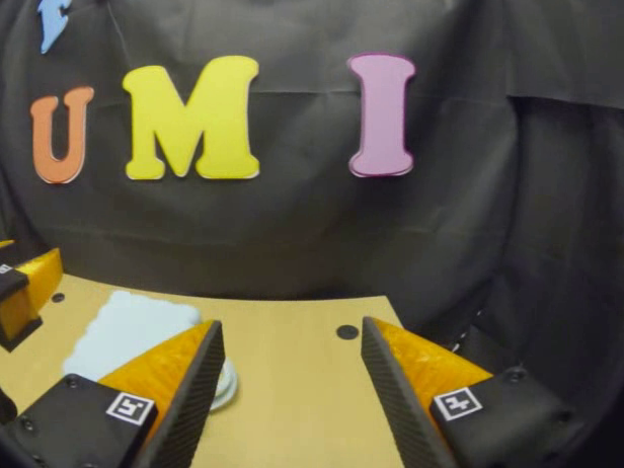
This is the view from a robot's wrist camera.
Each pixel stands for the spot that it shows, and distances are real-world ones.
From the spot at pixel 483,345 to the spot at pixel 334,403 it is 0.70 m.
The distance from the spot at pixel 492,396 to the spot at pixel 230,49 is 0.81 m.
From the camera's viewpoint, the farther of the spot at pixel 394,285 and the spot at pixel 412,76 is the spot at pixel 394,285.
